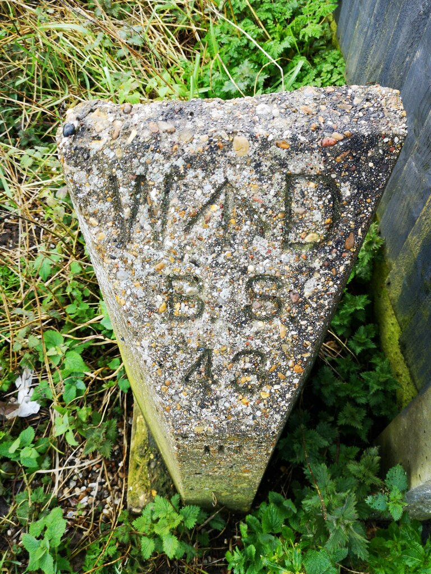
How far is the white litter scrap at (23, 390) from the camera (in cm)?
63.8
